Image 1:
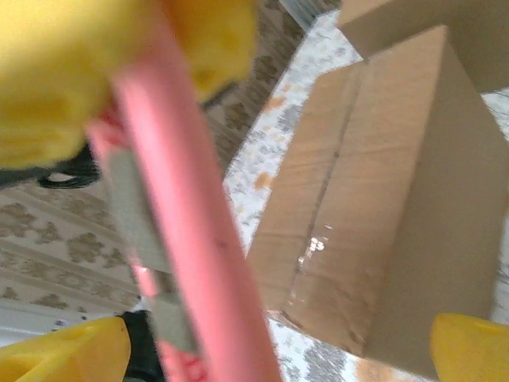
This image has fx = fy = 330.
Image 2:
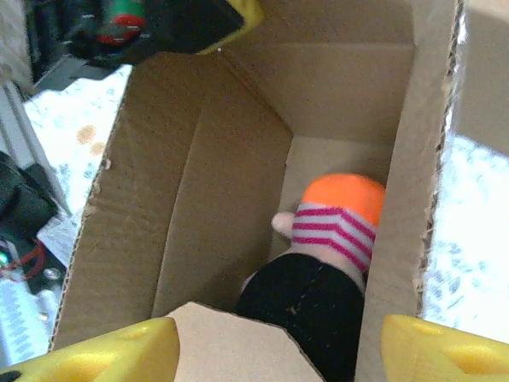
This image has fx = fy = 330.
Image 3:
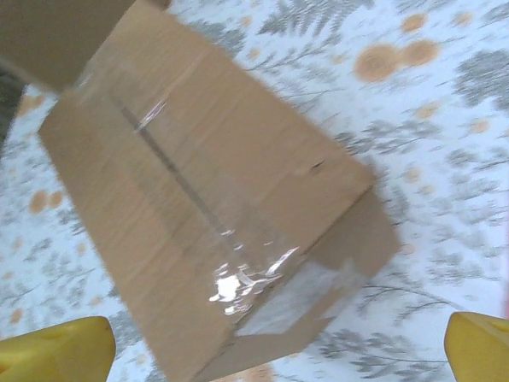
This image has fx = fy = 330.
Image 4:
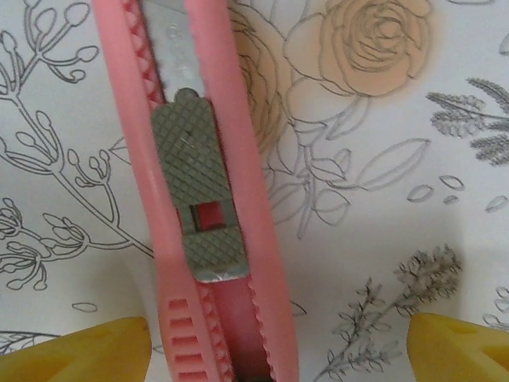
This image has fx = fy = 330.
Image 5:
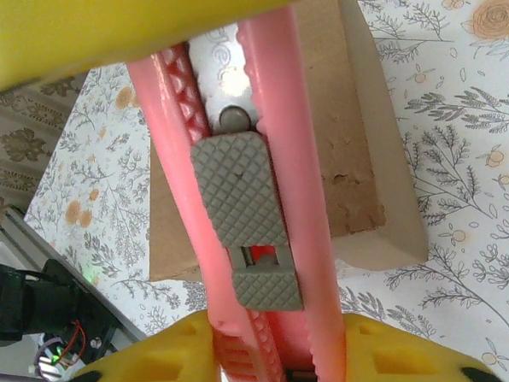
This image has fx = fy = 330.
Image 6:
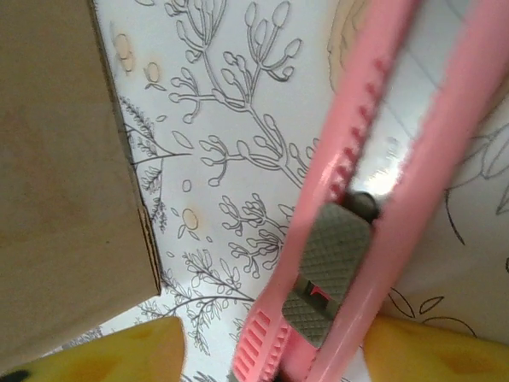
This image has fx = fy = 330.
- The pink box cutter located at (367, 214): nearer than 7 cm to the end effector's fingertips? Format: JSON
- {"value": true}
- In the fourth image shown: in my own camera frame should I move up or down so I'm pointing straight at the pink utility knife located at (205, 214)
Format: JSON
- {"value": "up"}
